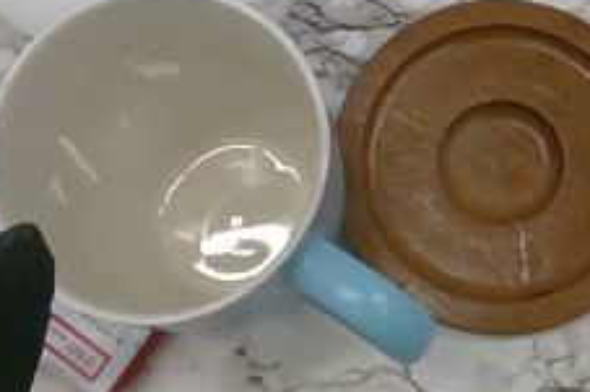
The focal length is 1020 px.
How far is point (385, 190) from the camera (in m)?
0.33
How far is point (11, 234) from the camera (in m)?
0.14
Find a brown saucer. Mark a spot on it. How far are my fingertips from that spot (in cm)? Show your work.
Where the fingertips would meet: at (347, 247), depth ≈ 14.9 cm
Brown saucer: at (505, 133), depth ≈ 33.2 cm
Ahead = object depth − fingertip depth = 33.2 − 14.9 = 18.3 cm
Right of the fingertips ≈ 4.3 cm
Down from the fingertips ≈ -1.4 cm
Straight-line distance = √(ahead² + right² + down²) = √(18.3² + 4.3² + (-1.4)²) = 18.9 cm
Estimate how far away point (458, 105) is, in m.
0.33
